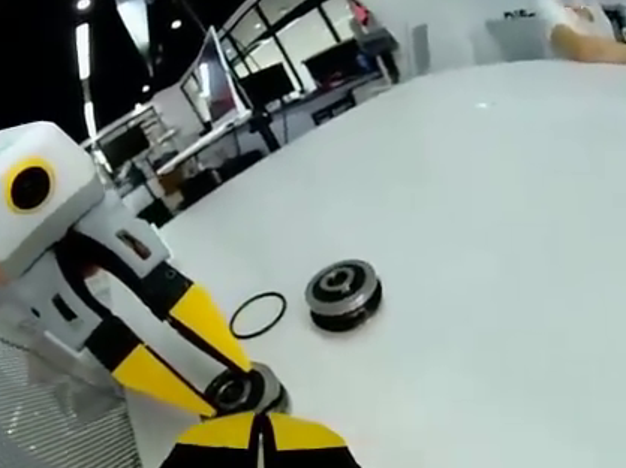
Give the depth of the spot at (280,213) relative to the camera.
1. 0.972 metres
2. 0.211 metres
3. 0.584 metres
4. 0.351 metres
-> 4. 0.351 metres
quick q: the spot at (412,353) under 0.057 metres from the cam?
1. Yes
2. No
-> 2. No
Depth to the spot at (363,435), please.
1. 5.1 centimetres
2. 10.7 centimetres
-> 2. 10.7 centimetres
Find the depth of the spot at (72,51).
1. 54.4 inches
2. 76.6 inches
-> 2. 76.6 inches
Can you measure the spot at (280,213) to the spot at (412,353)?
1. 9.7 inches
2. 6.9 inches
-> 1. 9.7 inches
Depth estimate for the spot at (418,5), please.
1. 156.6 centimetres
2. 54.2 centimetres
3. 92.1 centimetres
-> 1. 156.6 centimetres
